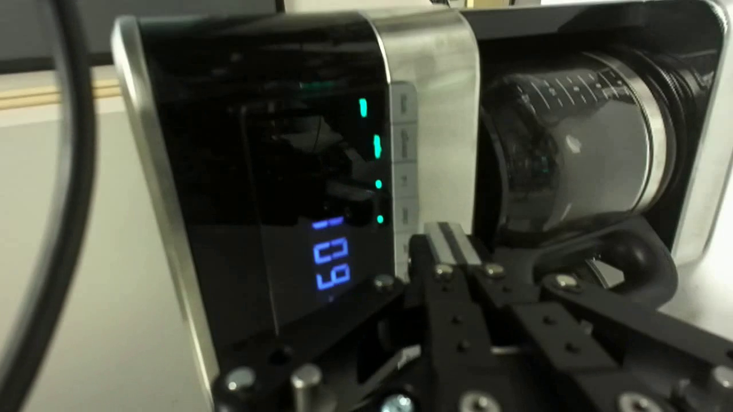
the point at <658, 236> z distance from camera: 27.2 cm
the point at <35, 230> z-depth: 35.6 cm
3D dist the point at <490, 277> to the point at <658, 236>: 20.9 cm
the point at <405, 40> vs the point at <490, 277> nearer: The point at <490, 277>
